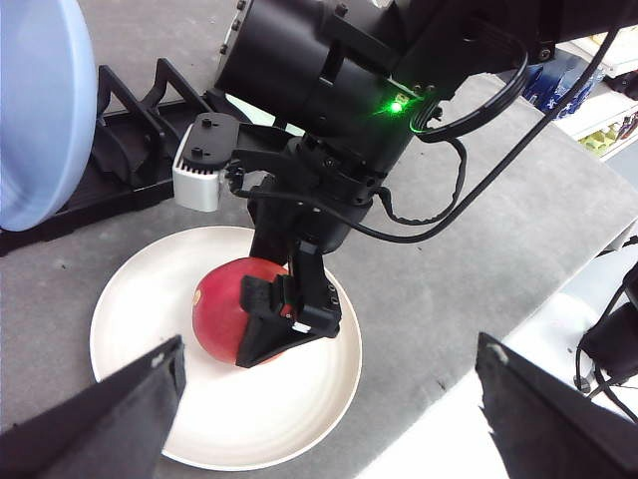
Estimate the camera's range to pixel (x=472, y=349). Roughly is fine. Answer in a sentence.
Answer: Relative to the camera, pixel (x=472, y=349) sits at a depth of 45 centimeters.
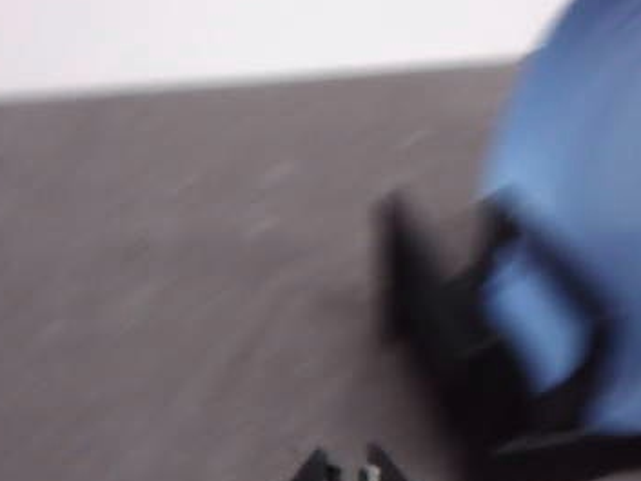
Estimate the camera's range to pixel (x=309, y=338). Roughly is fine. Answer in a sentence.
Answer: Relative to the camera, pixel (x=309, y=338) sits at a depth of 41 centimeters.
